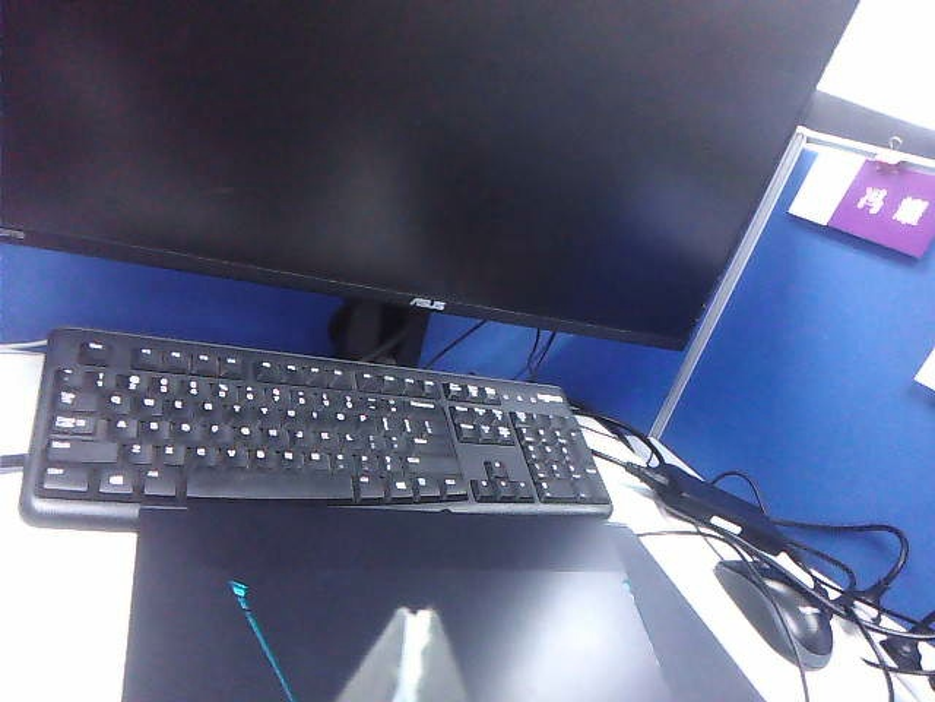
**how much distance between gripper fingers and the white Hasee logo
Report lengths in mm.**
445 mm

**Is the target, the separate black keyboard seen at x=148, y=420, left or right of where the fingers are?**
Left

**What's the remaining forward stroke to the separate black keyboard? Report lengths in mm.**
292 mm

